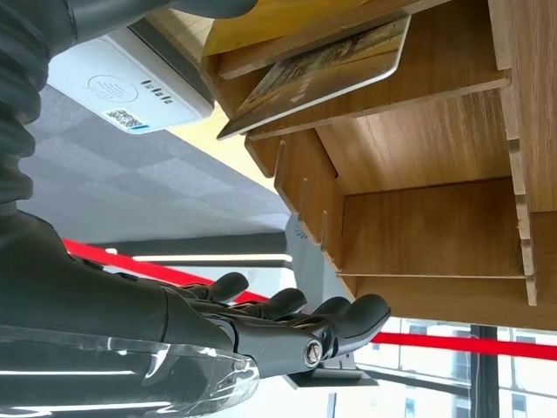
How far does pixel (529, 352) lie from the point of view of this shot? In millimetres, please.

1151 millimetres

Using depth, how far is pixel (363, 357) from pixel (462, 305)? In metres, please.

3.972 metres

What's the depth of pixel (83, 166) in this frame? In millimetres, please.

2677 millimetres

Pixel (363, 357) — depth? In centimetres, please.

380.7 centimetres

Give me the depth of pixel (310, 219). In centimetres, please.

20.1 centimetres

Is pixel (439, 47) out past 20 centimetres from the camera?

No

